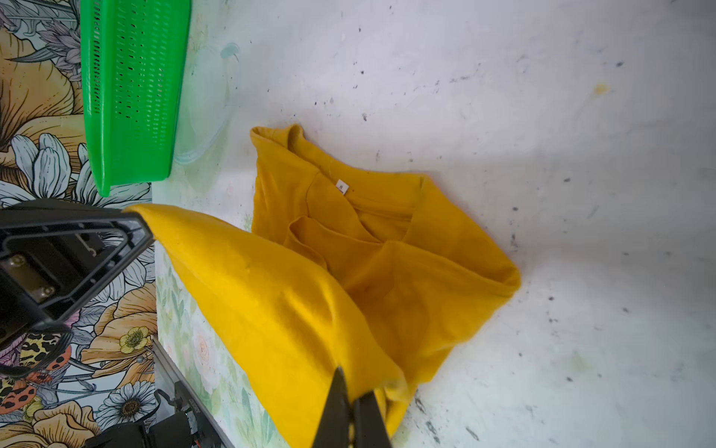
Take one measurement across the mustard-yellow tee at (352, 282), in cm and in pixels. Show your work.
Actual size ≈ 25.3 cm
Edges: (251, 131), (420, 383)
Size in the image = √((420 - 251)² + (383 - 131)²) = 303 px
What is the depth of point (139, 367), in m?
0.651
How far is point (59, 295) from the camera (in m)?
0.150
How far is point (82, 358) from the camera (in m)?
0.568
